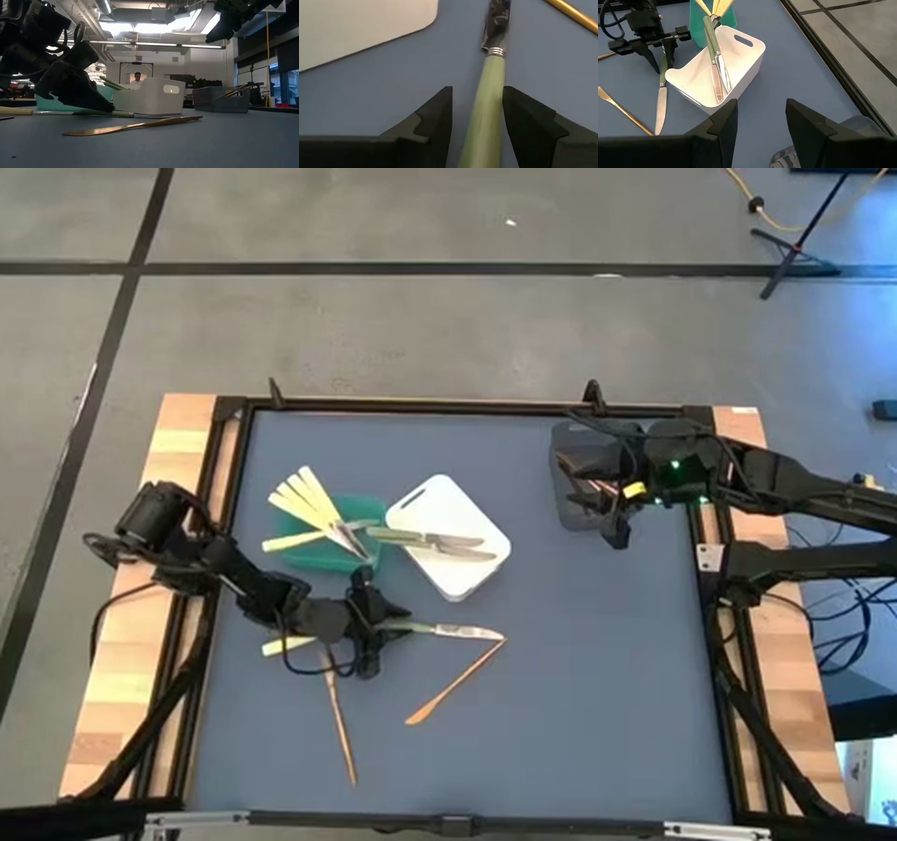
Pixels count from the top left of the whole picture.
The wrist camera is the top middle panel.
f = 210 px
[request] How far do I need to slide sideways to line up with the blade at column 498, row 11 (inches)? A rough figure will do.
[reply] right: 1 inch
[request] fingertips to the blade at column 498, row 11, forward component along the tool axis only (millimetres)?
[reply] 77 millimetres
